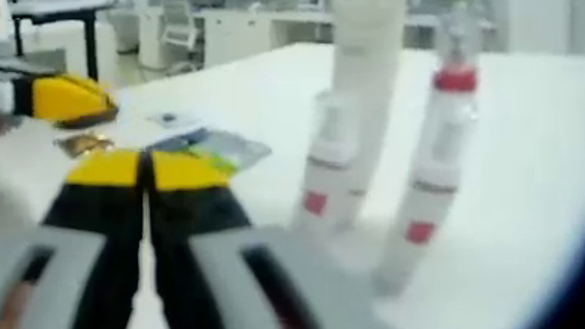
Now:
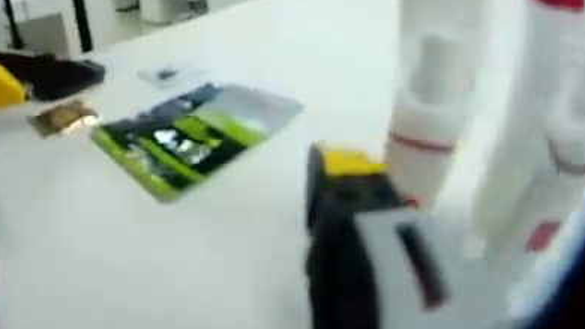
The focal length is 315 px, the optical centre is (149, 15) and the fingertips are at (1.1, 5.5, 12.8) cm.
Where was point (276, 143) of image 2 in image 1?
[244, 176]
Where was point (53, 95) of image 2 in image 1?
[76, 125]
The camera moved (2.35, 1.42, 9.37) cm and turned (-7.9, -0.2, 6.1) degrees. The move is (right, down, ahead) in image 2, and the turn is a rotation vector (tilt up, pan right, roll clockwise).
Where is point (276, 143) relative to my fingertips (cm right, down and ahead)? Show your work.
In image 1: (244, 176)
Lens distortion: too large to triangulate
Estimated depth ~ 21.9 cm
Right of the camera ~ 10.1 cm
Down from the camera ~ 10.1 cm
Offset = (right, down, depth) - fingertips = (10.1, 10.1, 21.9) - (1.1, 5.5, 12.8) = (9.0, 4.6, 9.1) cm
Between the fingers? no
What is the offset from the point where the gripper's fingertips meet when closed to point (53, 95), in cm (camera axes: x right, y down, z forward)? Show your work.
In image 1: (76, 125)
Lens distortion: small
With the camera's turn undone = (76, 125) rotated by (7.9, 0.2, -6.1) degrees = (89, 85)
Shift in x = 89 - 53 = 36 px
Pixels from centre = 89 - 149 = -60 px
Depth = (focal length * move right - pixels from centre * move ahead) / shift = (315 * 2.35 - (-60) * 9.37) / 36 = (740.25 - (-562.2)) / 36 = 1302.45 / 36 = 36.2 cm
Right of the camera ~ -11.6 cm
Down from the camera ~ 9.7 cm
Offset = (right, down, depth) - fingertips = (-11.6, 9.7, 36.2) - (1.1, 5.5, 12.8) = (-12.7, 4.2, 23.4) cm
Between the fingers? no
